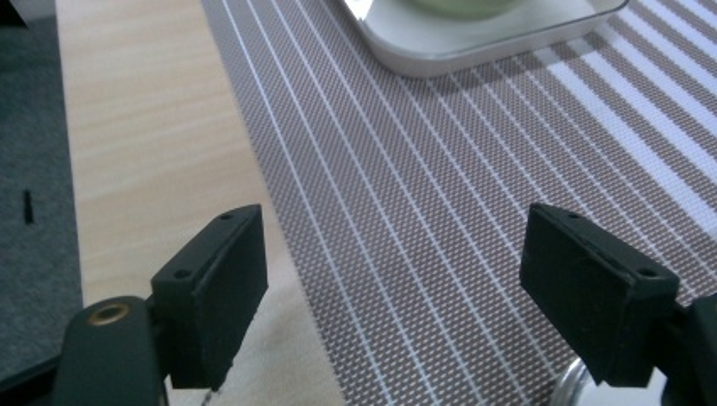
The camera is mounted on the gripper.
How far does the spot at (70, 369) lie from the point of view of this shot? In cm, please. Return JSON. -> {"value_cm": 4.9}
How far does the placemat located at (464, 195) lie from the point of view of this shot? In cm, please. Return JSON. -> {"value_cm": 14.8}
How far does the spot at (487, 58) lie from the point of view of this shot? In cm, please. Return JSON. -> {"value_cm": 18.3}
